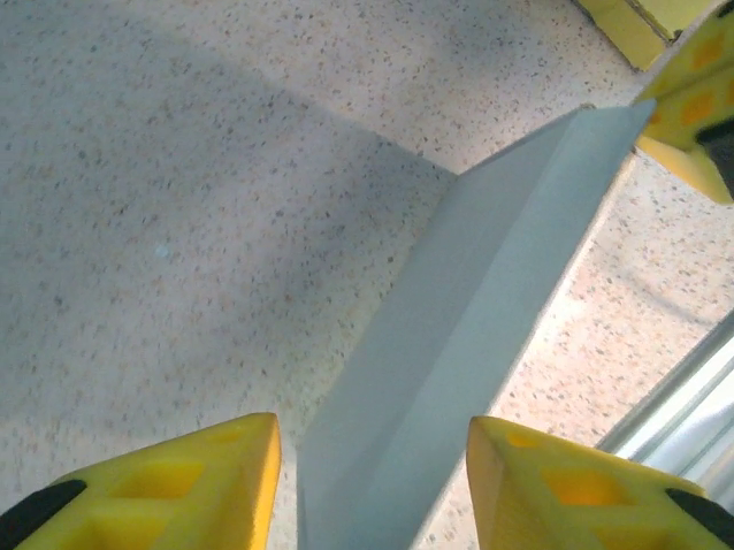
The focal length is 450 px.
Taking depth into account, the point at 402,33 and the box at 459,344 are 223 mm apart.
Along the camera's viewing axis, the box at 459,344 is 152 mm out.
From where the picture was taken, the point at 300,198 is about 276 mm away.
The depth of the point at 672,23 is 272 mm.
The point at 402,33 sits 285 mm from the camera.
The distance between the lens and the point at 222,443 is 75 mm.
